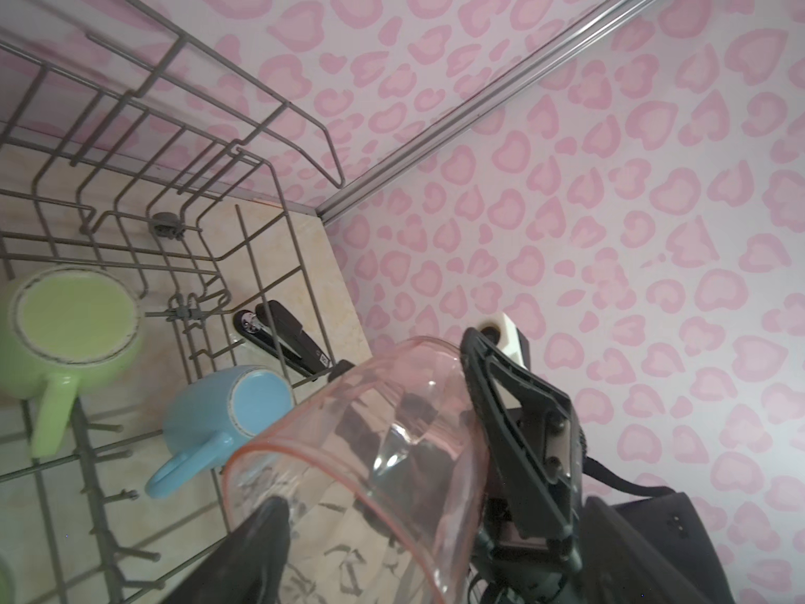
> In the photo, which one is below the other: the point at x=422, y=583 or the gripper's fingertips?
the point at x=422, y=583
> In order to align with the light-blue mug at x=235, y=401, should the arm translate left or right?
left
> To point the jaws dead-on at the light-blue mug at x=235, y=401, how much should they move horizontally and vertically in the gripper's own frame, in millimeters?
152 mm to the left, 96 mm down
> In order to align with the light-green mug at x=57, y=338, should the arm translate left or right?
left
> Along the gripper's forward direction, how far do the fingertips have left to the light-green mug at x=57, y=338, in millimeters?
approx. 116 mm
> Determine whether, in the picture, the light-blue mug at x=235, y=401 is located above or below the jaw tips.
above
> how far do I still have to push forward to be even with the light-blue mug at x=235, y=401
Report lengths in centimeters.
approx. 16 cm
